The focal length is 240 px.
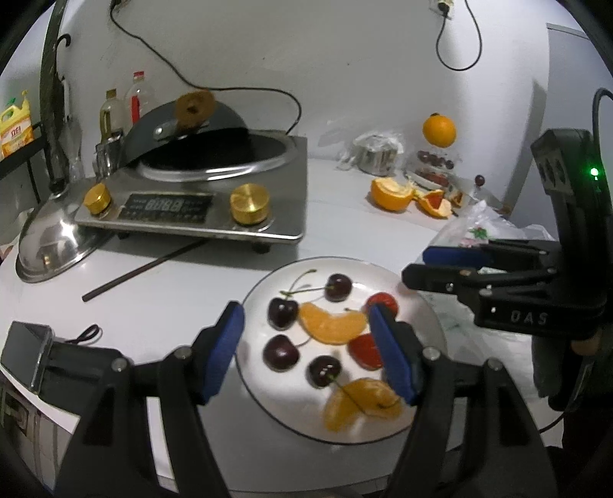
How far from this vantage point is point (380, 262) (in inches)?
12.12

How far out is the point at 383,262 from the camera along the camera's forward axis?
1.013ft

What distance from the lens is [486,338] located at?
211 millimetres

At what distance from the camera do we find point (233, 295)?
0.238 meters

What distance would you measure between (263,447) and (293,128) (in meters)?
0.678

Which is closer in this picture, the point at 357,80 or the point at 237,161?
the point at 237,161

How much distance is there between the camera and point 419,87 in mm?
523

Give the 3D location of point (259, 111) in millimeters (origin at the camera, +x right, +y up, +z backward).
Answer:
(-124, 371, -558)

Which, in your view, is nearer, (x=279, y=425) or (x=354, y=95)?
(x=279, y=425)

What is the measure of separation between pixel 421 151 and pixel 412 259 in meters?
0.393

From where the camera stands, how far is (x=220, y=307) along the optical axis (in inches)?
8.80

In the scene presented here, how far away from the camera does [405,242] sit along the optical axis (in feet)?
1.171

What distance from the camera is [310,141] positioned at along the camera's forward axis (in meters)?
0.626

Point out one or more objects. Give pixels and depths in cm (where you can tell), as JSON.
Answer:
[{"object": "white plate", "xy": [383, 276], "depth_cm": 24.1}, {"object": "dark chopstick", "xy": [142, 270], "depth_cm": 24.1}, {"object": "steel lid", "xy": [50, 245]}, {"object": "induction cooker", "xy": [199, 207], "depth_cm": 23.6}, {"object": "phone", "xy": [25, 353]}]

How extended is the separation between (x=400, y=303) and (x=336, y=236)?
149 millimetres

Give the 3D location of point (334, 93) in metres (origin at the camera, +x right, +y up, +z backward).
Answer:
(0.081, 0.423, -0.542)

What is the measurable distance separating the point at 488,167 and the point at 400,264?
788 millimetres

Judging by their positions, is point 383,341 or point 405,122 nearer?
point 383,341
